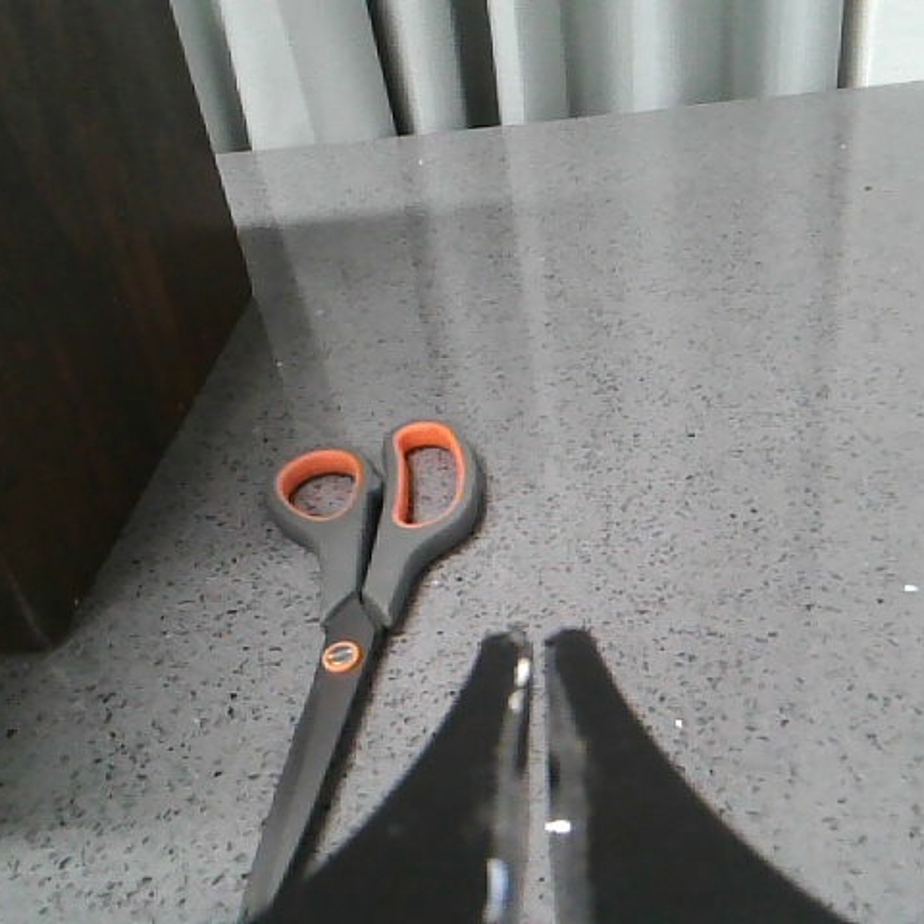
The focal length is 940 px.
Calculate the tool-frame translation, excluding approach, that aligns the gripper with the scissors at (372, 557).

0.051 metres to the left, 0.071 metres down

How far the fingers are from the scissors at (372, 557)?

0.195 metres

